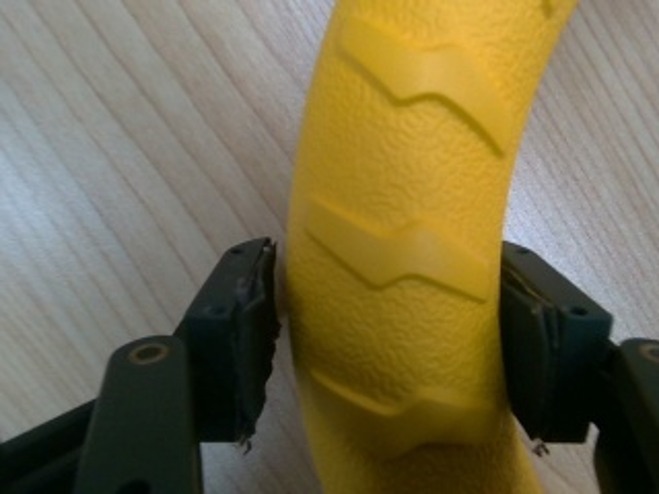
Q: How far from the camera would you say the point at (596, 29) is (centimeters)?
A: That's 10.4 centimeters.
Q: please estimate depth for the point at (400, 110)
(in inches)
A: Roughly 2.3 inches from the viewpoint.
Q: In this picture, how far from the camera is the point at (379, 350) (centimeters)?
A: Its depth is about 6.2 centimeters.
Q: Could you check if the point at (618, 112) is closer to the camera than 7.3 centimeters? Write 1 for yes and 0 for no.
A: 0
